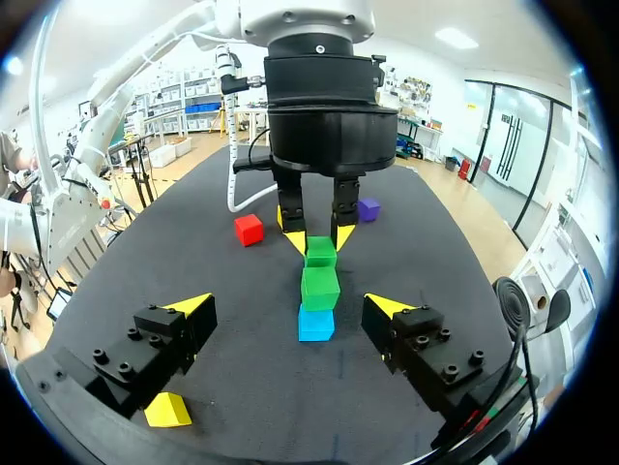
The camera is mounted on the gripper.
(1) The red cube at (250,230) width? Roughly is fine.
Solution: Width-wise, the red cube at (250,230) comes in at 38 mm.
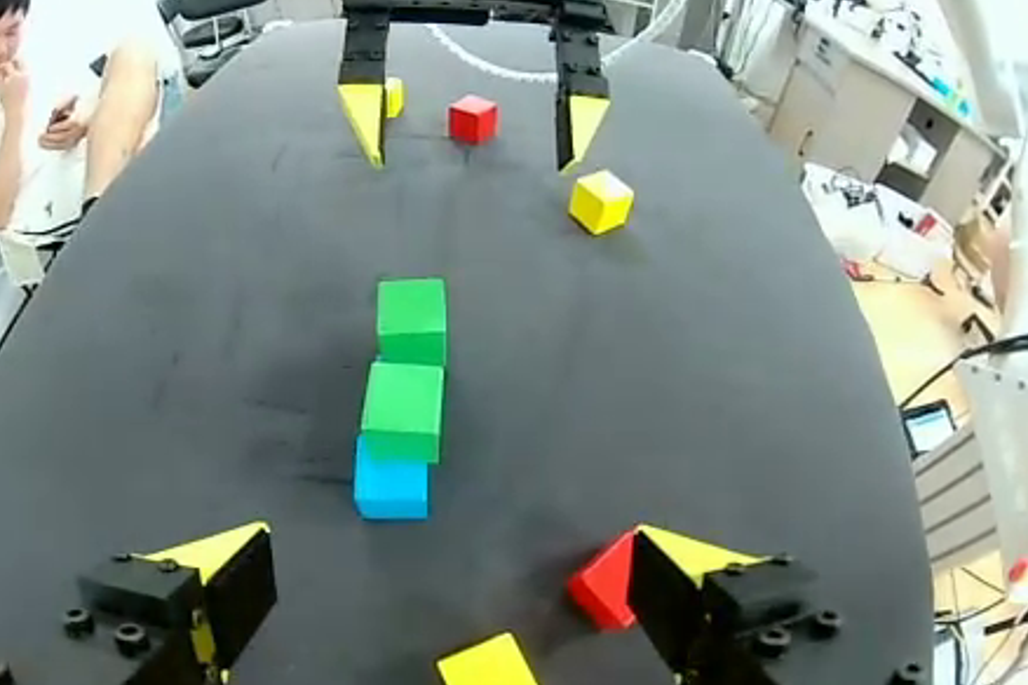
(2) The green cube at (404,395) width? Roughly is fine.
Solution: Width-wise, the green cube at (404,395) comes in at 29 mm.
